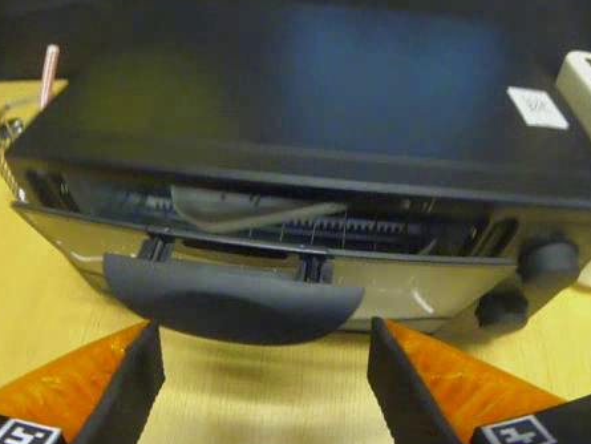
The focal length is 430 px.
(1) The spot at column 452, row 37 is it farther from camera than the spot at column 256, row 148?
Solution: Yes.
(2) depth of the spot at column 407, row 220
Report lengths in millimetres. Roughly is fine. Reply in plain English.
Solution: Its depth is about 190 millimetres.
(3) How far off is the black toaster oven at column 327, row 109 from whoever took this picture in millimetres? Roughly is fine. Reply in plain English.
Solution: It's 215 millimetres away.
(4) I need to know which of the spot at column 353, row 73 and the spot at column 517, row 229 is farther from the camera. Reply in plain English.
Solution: The spot at column 353, row 73 is further away.
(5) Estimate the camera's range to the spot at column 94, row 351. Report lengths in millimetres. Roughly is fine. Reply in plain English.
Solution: I'd estimate 124 millimetres.
